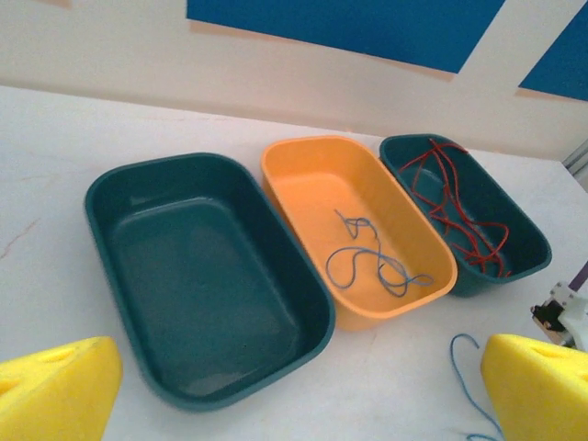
Pretend the robot grabs the orange bin at (303, 184) and brings it to the empty teal bin at (119, 179). Does the gripper carry it left or right in the frame?
Left
Considering only width, is the empty teal bin at (119, 179) narrow enough to pass between fingers opened to 20 cm? Yes or no?
Yes
